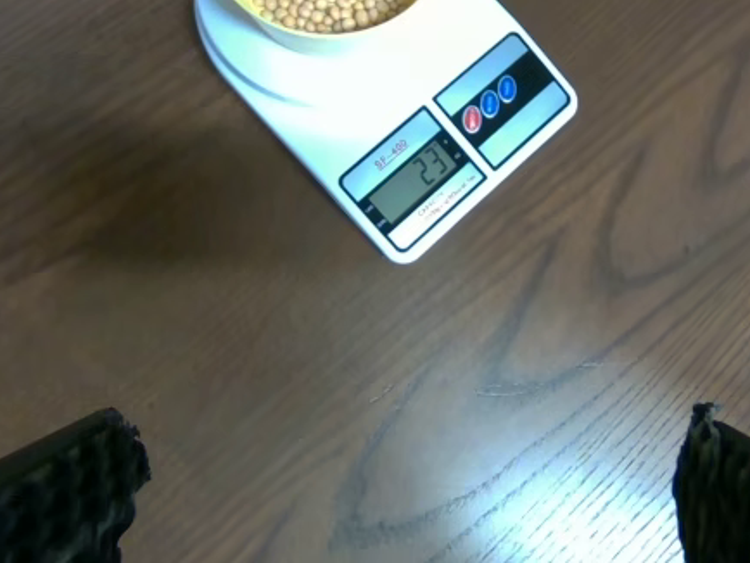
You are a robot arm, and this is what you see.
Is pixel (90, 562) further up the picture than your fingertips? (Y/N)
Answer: N
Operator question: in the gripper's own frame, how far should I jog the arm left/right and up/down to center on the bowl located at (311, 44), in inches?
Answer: left: 1.9 and up: 1.7
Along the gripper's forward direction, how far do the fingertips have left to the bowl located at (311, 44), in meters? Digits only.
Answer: 0.218
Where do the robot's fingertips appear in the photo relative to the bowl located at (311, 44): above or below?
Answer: below
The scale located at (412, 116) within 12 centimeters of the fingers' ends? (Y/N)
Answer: N
